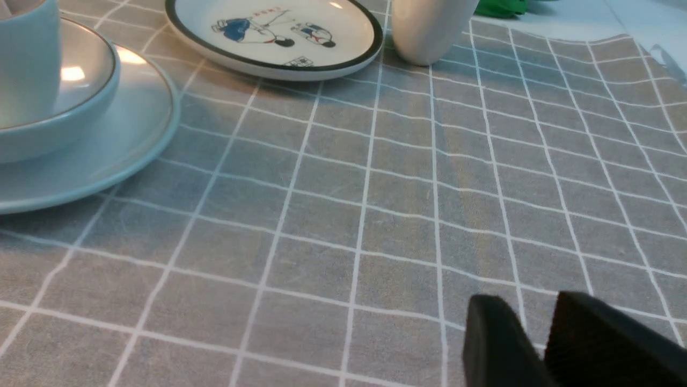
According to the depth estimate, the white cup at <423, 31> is 438 millimeters from the camera.
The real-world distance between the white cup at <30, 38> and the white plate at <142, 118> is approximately 77 millimeters.
